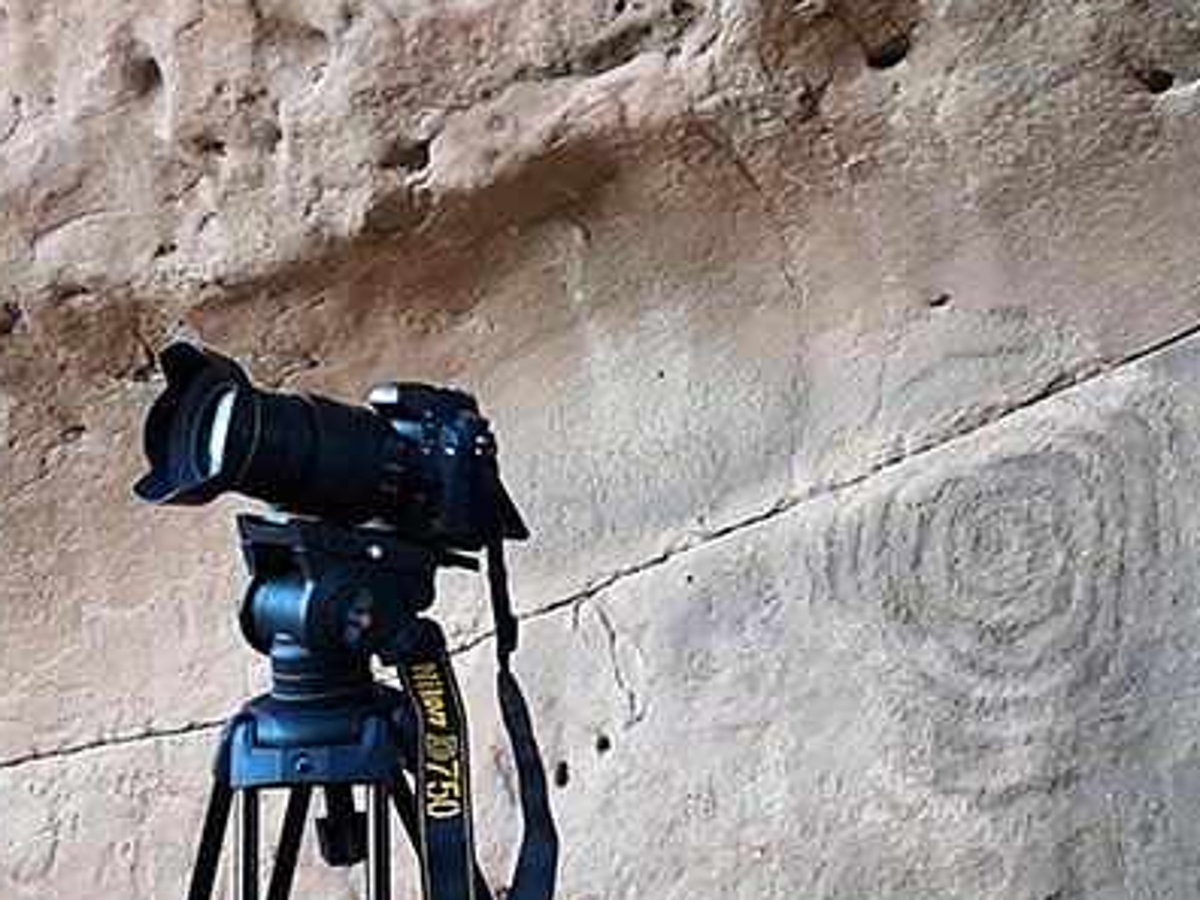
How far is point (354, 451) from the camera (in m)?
0.978
